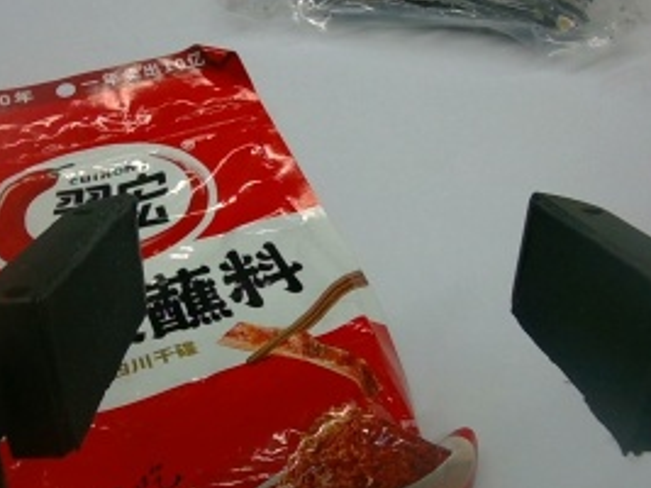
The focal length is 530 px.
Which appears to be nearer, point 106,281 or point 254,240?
point 106,281

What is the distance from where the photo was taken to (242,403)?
141 millimetres

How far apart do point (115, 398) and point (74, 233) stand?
2.80 inches

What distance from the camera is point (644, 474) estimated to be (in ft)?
0.513

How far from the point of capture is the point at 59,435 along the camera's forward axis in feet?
0.241

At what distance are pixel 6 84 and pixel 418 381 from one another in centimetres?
23.9

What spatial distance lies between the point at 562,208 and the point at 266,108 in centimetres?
18.4

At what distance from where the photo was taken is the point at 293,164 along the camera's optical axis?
0.221m

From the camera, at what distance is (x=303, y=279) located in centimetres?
18.2

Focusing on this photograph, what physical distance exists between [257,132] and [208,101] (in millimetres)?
28

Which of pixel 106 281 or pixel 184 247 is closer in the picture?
pixel 106 281

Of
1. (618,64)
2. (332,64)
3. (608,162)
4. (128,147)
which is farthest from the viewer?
(618,64)

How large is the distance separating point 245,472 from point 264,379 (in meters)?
0.027

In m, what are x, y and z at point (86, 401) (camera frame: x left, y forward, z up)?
(0.037, 0.079, -0.024)

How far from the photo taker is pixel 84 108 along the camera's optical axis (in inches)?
8.70

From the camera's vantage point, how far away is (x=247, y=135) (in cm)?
22.7

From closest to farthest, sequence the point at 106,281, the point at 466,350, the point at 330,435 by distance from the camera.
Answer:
the point at 106,281, the point at 330,435, the point at 466,350

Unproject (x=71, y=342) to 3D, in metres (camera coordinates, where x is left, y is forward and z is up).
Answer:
(0.037, 0.076, -0.015)

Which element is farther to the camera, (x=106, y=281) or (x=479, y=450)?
(x=479, y=450)

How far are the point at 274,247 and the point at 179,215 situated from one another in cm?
3.9

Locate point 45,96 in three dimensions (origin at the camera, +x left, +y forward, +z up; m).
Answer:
(0.120, 0.220, 0.063)

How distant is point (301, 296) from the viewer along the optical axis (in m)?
0.176

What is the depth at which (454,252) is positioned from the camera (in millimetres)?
205
